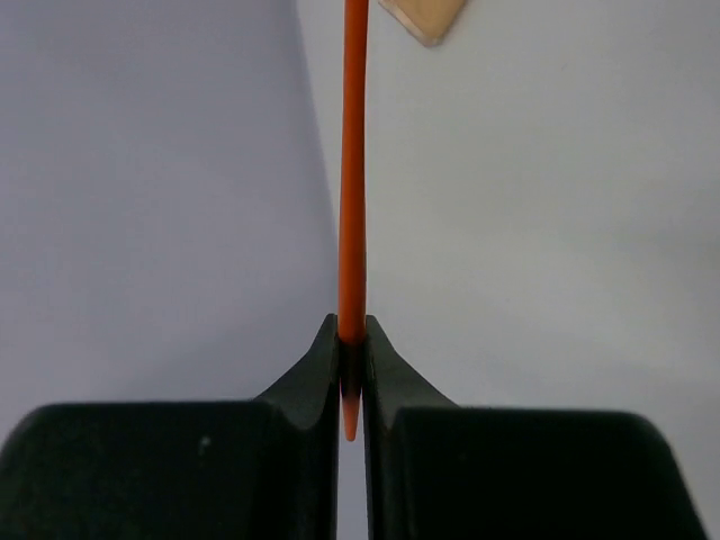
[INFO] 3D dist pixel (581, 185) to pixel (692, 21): 11 cm
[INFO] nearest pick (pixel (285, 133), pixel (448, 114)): Pixel (448, 114)
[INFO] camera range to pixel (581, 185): 32 cm
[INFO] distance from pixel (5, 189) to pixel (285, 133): 40 cm
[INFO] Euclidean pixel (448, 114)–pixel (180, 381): 60 cm
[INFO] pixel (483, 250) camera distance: 43 cm
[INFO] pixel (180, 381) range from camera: 73 cm
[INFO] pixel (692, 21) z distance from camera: 24 cm
